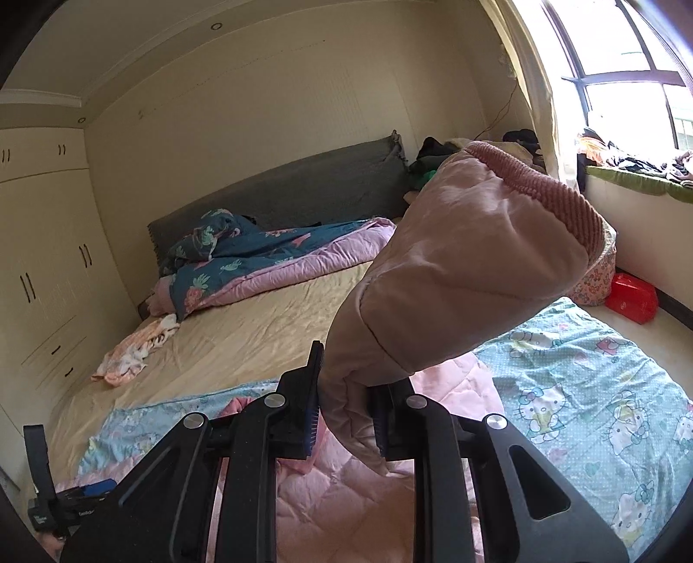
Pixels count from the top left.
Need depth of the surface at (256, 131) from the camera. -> I'd estimate 1.82 m.
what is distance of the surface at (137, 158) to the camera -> I'd say 1.72 m.
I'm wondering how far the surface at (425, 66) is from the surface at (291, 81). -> approx 1.19 m
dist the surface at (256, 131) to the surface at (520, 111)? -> Around 2.05 m, point to point.
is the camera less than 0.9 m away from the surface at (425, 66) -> Nope
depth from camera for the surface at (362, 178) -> It's roughly 1.81 m from the lens.
